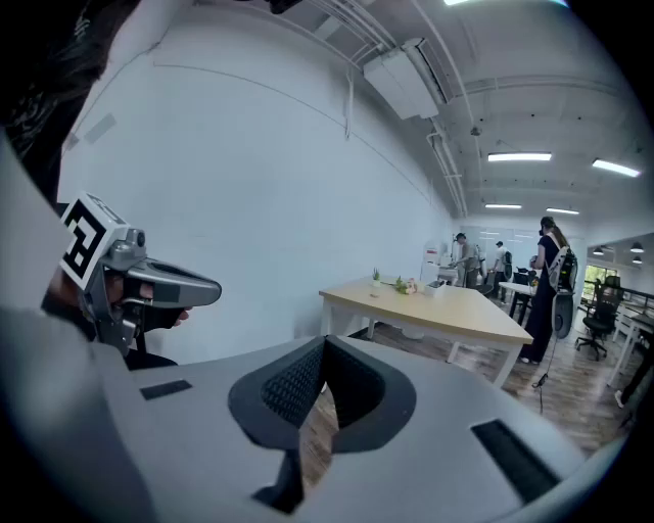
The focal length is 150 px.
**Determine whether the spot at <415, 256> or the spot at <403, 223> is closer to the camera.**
the spot at <403, 223>

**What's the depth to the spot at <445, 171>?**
8.0 ft

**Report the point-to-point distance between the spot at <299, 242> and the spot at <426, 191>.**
10.4 ft

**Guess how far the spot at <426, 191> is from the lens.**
9.0 ft

